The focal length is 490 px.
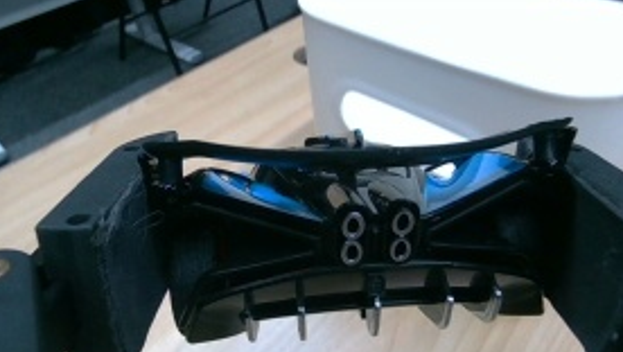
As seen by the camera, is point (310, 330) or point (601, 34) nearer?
point (310, 330)

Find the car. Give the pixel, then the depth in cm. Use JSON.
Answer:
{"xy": [353, 240], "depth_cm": 8.8}

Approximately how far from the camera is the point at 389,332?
0.271 metres

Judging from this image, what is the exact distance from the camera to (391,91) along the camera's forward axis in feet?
0.752

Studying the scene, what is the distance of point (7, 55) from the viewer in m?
1.899

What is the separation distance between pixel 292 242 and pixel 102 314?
35 millimetres

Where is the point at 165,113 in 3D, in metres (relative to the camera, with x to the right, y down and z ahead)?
(-0.136, -0.058, 0.461)

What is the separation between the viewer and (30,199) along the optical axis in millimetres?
378

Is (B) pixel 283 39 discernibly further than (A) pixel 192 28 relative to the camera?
No

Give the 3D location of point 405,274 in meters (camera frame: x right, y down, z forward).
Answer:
(0.018, 0.019, 0.092)

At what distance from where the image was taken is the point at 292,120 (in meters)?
0.439

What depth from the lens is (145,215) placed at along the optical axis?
89mm

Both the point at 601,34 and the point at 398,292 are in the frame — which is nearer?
the point at 398,292

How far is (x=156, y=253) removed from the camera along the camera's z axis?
3.68 inches

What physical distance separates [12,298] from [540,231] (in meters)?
0.092

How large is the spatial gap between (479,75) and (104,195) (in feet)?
0.505

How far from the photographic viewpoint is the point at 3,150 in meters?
1.503

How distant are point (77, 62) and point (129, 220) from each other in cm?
214.5
